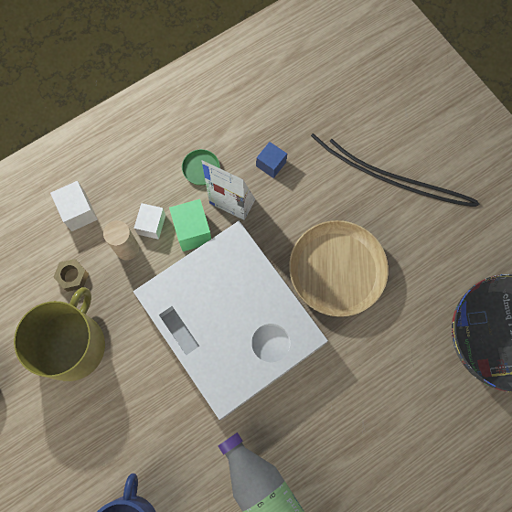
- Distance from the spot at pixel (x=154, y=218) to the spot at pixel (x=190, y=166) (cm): 10.5 centimetres
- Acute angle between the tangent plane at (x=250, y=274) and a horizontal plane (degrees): 0 deg
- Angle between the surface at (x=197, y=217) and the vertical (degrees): 90 deg
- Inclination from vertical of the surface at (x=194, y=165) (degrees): 90 deg
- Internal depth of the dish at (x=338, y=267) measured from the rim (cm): 1.9 centimetres
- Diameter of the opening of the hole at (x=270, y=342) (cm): 5.1 centimetres
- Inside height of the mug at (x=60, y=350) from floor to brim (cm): 7.5 centimetres
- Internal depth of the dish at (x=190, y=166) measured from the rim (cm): 0.8 centimetres
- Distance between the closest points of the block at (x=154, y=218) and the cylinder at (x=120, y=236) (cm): 0.8 centimetres
